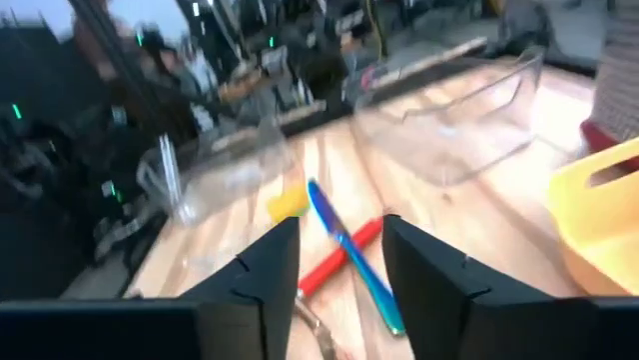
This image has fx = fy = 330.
Q1. how much further does the gripper need to advance to be level with the orange plastic tray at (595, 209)
Spell it out.
A1. one hundred twelve millimetres

Q2. Give the lateral move that would center the gripper on the orange plastic tray. Spell it out.
A2. one hundred eighty-seven millimetres to the right

